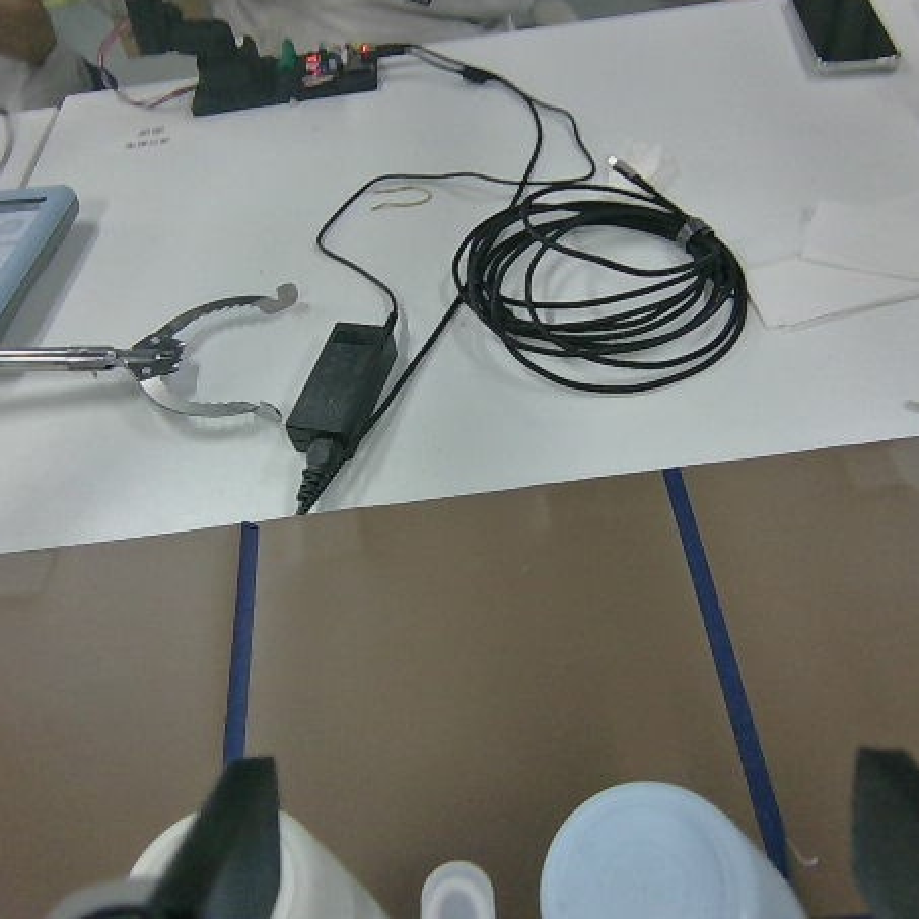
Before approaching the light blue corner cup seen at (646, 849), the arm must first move 0.032 meters right and 0.072 meters down.
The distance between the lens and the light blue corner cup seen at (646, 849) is 0.267 meters.
